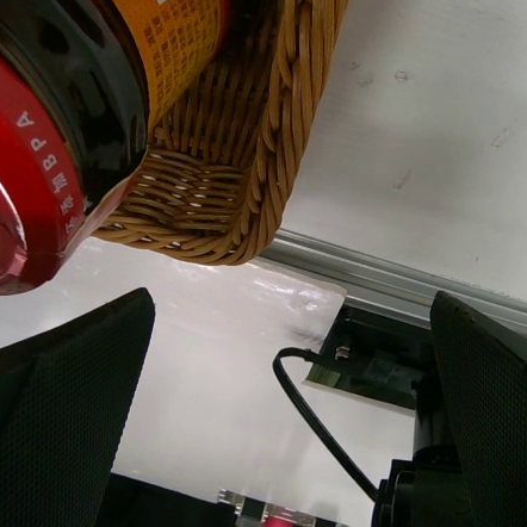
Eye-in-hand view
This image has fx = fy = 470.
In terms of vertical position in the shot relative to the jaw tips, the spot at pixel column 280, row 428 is further down.
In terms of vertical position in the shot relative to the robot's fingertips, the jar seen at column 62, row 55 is further up.
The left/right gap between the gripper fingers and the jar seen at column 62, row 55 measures 0.032 m left.
